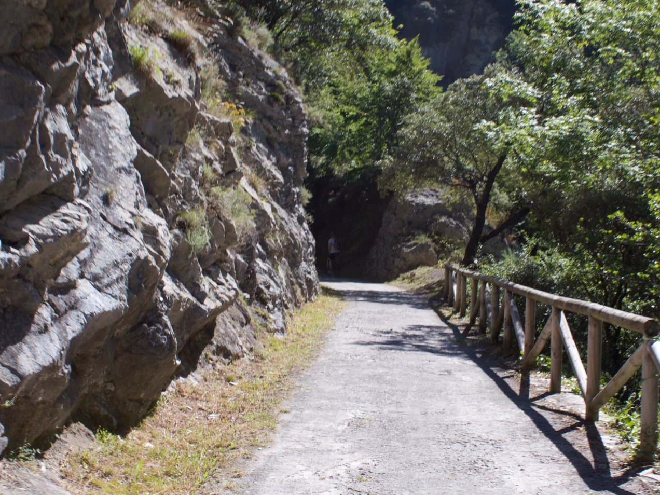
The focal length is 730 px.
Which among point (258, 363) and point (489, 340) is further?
point (489, 340)

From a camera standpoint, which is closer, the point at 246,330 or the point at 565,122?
the point at 246,330

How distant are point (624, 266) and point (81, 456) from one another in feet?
26.9

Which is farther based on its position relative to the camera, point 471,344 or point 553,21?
point 553,21

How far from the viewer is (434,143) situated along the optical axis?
22.4 meters

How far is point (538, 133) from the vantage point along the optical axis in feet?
48.2

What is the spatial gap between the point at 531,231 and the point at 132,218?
15.3 meters

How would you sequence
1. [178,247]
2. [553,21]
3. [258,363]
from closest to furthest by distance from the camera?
[178,247] → [258,363] → [553,21]

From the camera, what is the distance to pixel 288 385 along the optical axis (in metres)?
8.51

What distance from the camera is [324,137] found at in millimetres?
38130

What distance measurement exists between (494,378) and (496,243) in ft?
63.9

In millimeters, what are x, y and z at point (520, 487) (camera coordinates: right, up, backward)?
(1331, -1669, -5134)

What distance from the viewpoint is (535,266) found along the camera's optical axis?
14583mm

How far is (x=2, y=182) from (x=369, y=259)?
29451 mm

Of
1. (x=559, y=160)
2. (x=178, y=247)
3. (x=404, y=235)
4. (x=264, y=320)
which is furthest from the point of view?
(x=404, y=235)

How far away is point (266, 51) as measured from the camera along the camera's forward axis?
671 inches

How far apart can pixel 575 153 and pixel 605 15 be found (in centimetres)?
356

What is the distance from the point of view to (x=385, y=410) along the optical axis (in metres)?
7.38

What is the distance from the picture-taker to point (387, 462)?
572 cm

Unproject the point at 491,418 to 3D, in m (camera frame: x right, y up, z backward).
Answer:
(1.53, -1.62, -6.96)

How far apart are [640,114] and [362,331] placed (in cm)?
688

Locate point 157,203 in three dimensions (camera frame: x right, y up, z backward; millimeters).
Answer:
(-1727, 443, -7355)

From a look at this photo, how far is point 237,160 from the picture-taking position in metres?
11.2
